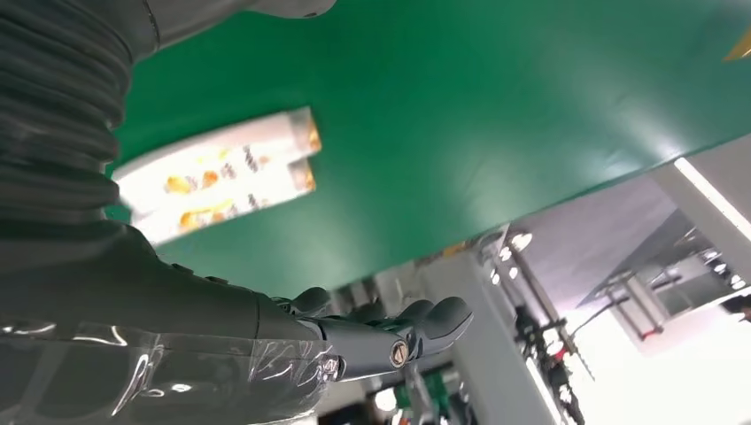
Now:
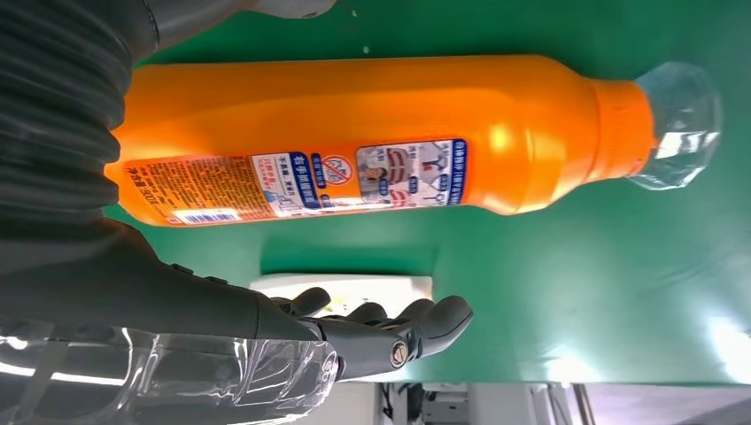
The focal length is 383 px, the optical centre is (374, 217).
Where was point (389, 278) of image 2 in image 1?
[264, 120]
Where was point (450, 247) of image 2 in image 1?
[313, 61]
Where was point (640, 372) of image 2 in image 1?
[551, 187]
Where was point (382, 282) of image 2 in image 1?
[259, 127]
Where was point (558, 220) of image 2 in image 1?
out of view
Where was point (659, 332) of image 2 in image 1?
[550, 126]
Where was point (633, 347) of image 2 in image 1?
[535, 156]
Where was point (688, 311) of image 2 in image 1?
[564, 88]
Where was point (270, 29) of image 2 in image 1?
out of view
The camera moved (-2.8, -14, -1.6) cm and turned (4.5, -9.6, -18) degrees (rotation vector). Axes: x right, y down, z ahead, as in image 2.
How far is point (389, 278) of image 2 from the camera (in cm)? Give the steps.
Match in image 1: (264, 120)
Lens distortion: small
With the camera's turn undone = (264, 120) rotated by (-4.5, 9.6, 18) degrees = (360, 135)
Disparity in y = 135 - 278 = -143 px
Pixels from centre = 135 - 217 = -82 px
Depth = (focal length * move down - pixels from centre * move ahead) / disparity = (383 * (-14) - (-82) * (-1.6)) / (-143) = (-5362 - 131.2) / (-143) = -5493.2 / (-143) = 38.4 cm
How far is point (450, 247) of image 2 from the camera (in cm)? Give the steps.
Match in image 1: (313, 61)
Lens distortion: small
With the camera's turn undone = (313, 61) rotated by (-4.5, 9.6, 18) degrees = (422, 94)
Disparity in y = 94 - 247 = -153 px
Pixels from centre = 94 - 217 = -123 px
Depth = (focal length * move down - pixels from centre * move ahead) / disparity = (383 * (-14) - (-123) * (-1.6)) / (-153) = (-5362 - 196.8) / (-153) = -5558.8 / (-153) = 36.3 cm
